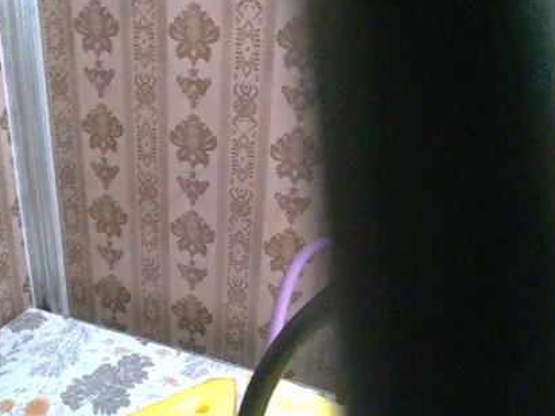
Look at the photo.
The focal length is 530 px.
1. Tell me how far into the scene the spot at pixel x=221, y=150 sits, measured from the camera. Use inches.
26.6 inches
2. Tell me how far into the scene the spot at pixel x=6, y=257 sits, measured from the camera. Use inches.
29.8 inches
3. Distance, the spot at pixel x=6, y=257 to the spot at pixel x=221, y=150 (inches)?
14.9 inches
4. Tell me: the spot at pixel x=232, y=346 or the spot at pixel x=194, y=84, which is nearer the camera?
The spot at pixel x=194, y=84
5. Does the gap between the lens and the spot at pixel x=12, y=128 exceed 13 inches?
Yes
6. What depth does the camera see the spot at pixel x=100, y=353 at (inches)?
28.0 inches
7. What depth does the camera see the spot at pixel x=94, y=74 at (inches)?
27.3 inches
